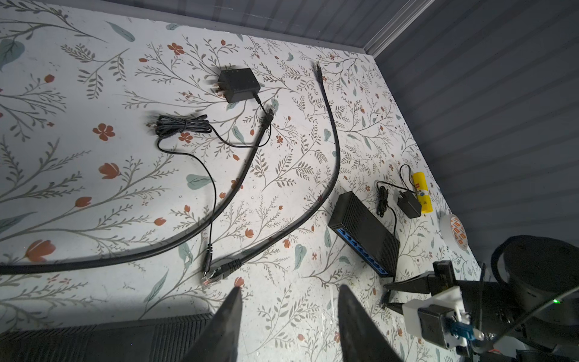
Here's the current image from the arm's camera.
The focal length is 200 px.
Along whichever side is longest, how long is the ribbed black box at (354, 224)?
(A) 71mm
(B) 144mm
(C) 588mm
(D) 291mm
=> B
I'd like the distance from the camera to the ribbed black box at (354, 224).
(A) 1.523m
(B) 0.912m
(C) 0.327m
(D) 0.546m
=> C
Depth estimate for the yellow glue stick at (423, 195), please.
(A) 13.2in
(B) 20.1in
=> B
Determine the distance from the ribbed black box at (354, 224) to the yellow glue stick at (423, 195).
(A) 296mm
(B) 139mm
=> A
